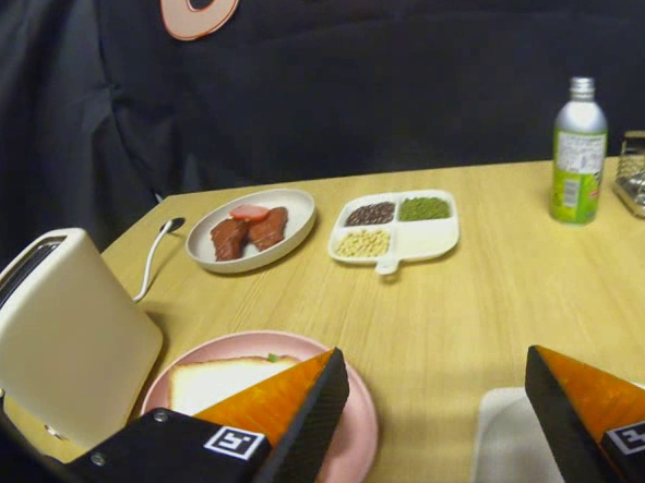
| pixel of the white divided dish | (393, 226) |
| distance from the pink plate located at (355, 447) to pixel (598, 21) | 785 mm |
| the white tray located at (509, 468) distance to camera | 169 mm |
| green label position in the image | (580, 154) |
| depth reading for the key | not in view |
